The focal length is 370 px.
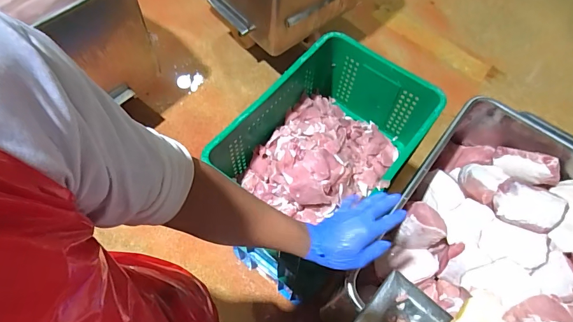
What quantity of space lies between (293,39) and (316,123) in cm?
78.0

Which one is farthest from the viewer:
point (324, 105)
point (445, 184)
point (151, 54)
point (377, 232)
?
point (151, 54)

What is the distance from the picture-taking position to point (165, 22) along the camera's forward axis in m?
2.355

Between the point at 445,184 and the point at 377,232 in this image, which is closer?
the point at 377,232

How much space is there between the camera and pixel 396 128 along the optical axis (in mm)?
1110

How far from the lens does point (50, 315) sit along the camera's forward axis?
0.591 feet

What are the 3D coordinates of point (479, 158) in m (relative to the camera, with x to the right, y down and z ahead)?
(0.573, -0.007, 1.098)

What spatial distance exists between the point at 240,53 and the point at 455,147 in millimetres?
1299

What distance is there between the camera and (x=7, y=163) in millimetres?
181

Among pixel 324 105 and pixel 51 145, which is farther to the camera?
pixel 324 105

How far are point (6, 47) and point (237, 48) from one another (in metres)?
1.949

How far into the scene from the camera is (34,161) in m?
0.196

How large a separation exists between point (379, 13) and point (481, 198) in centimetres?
170.7

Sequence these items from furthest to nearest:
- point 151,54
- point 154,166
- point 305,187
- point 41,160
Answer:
1. point 151,54
2. point 305,187
3. point 154,166
4. point 41,160

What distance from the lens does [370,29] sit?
93.61 inches

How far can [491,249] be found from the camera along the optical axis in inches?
35.18

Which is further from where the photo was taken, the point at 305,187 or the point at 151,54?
the point at 151,54

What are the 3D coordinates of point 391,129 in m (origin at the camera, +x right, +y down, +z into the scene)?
(0.320, -0.096, 1.122)

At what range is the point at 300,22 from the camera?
1.577 meters

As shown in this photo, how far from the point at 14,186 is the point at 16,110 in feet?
0.128

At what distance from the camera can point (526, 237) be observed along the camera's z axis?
34.26 inches

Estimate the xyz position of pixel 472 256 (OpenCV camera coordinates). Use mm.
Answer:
(456, 233, 904)

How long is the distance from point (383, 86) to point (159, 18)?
1.883 metres
